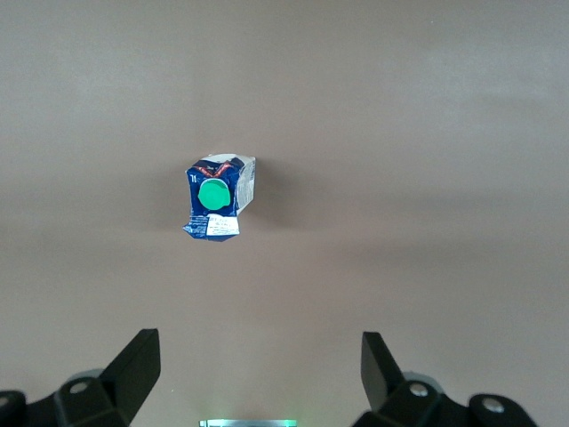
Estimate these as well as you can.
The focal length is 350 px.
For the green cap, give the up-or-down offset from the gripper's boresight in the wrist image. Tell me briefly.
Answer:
Target offset 5.6 centimeters up.
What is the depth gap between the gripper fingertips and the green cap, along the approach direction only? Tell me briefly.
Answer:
About 21.4 centimeters.
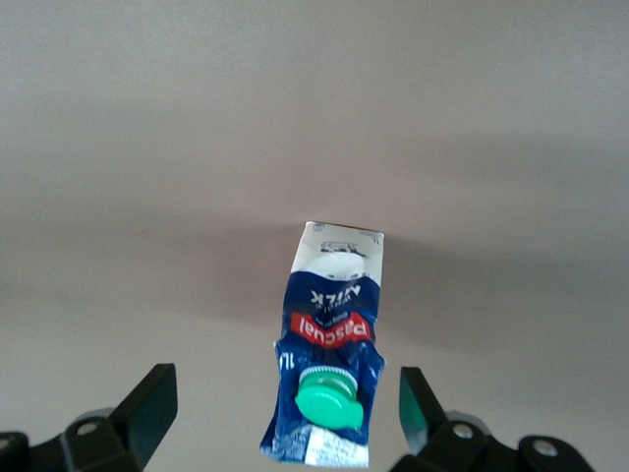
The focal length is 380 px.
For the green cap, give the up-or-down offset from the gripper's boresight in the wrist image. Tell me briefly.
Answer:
Target offset 2.2 centimeters down.
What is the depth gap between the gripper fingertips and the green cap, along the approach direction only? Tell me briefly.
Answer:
About 2.2 centimeters.
